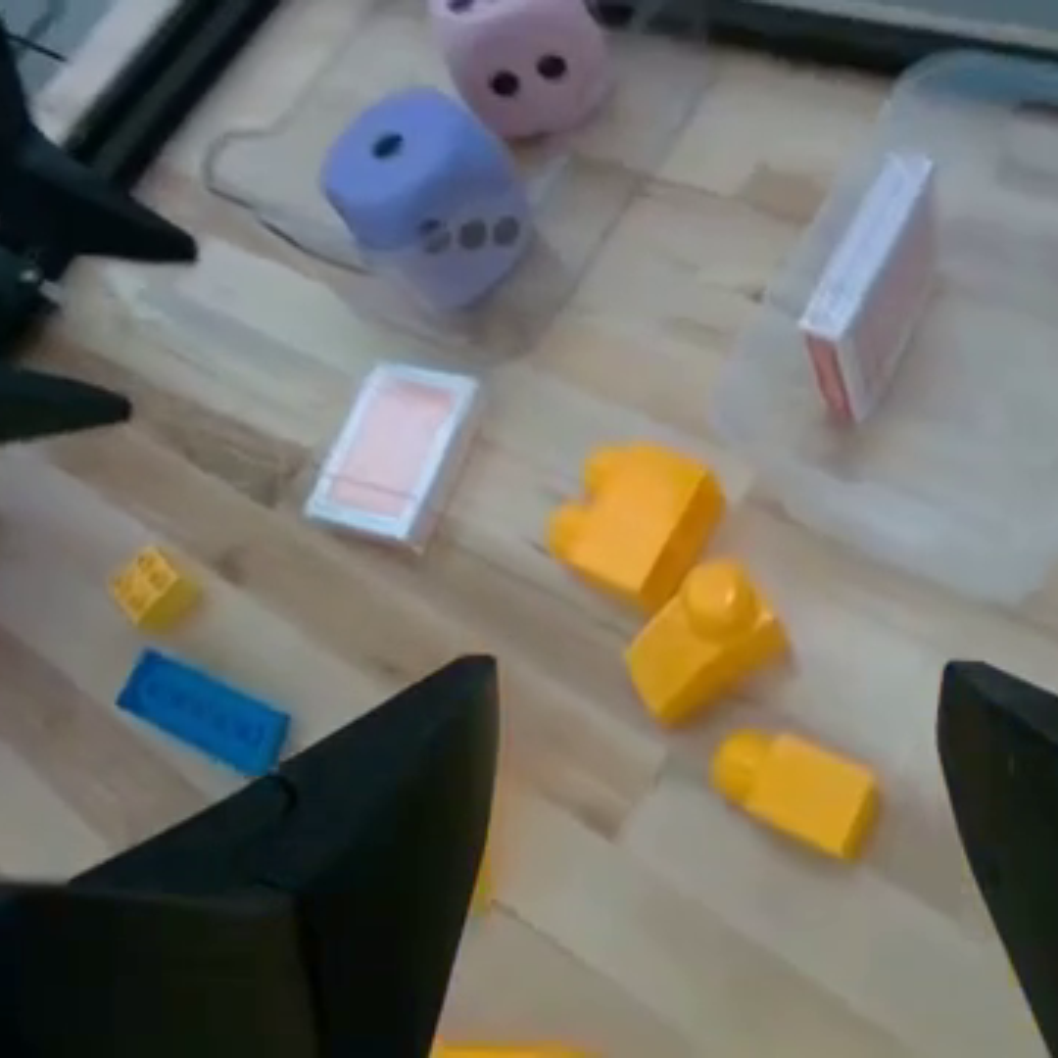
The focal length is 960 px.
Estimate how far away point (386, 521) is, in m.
0.46
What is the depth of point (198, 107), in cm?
68.8
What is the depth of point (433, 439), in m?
0.48
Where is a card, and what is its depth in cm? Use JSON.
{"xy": [392, 451], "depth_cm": 48.0}
